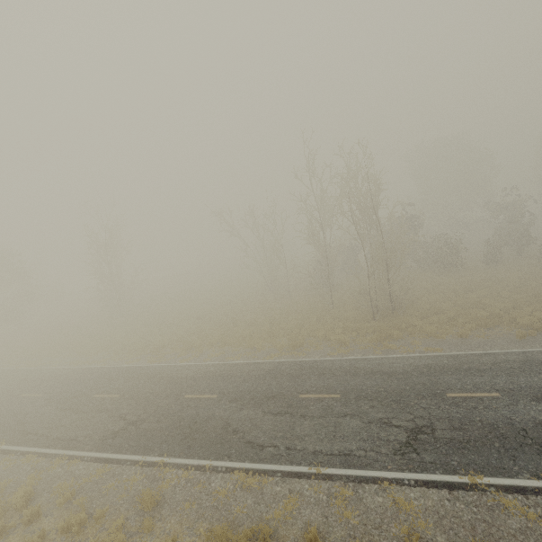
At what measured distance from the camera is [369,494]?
8.28 meters

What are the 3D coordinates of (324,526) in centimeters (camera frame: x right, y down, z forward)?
(141, 668, 768)

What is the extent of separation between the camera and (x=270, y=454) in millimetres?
10101

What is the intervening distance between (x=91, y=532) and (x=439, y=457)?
10.6 m

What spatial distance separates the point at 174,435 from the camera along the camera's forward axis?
11870 mm

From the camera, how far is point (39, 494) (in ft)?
33.9

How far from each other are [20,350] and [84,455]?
75.0 feet

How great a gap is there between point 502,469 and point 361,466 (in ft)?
12.4

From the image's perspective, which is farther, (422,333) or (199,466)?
(422,333)

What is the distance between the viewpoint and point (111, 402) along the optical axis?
1520 centimetres

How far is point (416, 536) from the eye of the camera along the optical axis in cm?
687

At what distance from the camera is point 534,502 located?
7.36 m

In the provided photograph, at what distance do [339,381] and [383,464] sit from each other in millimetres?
4627

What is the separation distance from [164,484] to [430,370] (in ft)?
38.2

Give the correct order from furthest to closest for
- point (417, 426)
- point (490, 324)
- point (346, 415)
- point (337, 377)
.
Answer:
point (490, 324), point (337, 377), point (346, 415), point (417, 426)

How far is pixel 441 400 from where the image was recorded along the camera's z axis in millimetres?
11127

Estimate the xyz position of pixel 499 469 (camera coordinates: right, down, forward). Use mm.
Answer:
(6381, 5554, 8179)

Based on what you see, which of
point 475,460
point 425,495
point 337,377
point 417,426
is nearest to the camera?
point 425,495

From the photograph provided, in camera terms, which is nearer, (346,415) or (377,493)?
(377,493)

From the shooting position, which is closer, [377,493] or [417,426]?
[377,493]
